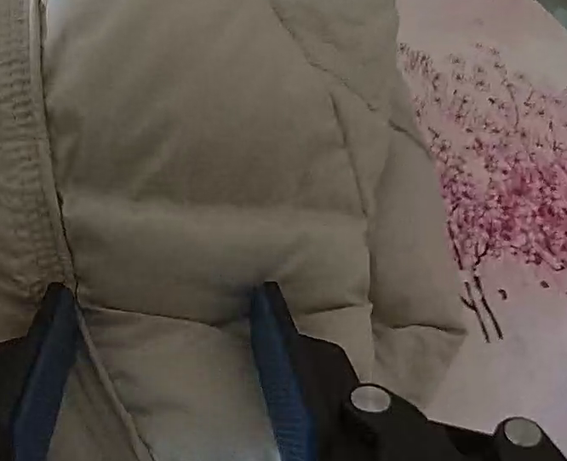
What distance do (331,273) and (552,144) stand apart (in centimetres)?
20.9

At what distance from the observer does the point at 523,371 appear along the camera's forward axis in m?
0.18

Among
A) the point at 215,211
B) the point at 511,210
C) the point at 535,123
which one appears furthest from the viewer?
the point at 535,123

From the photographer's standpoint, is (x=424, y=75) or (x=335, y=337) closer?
(x=335, y=337)

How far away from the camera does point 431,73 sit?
11.52 inches

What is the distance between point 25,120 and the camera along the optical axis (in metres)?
0.10

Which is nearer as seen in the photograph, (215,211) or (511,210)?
(215,211)

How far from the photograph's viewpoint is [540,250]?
0.726 ft

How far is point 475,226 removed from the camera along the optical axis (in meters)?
0.23

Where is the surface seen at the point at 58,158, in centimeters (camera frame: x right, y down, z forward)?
(-4.7, -1.5, 10.2)

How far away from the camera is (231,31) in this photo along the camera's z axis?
0.11m

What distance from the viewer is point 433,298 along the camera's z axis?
14.6cm

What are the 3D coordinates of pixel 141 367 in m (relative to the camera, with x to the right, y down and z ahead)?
(-0.031, 0.031, 0.112)

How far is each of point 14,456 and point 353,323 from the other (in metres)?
0.08

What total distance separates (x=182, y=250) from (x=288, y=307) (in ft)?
0.10

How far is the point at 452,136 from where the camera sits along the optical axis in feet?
0.85

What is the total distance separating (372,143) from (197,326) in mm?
64

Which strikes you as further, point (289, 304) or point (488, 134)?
point (488, 134)

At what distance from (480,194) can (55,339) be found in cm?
20.2

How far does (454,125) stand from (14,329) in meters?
0.23

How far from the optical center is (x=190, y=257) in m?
0.11

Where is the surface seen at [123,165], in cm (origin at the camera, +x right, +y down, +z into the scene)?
(-3.4, -1.4, 10.7)

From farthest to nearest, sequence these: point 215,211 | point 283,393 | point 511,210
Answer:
1. point 511,210
2. point 215,211
3. point 283,393
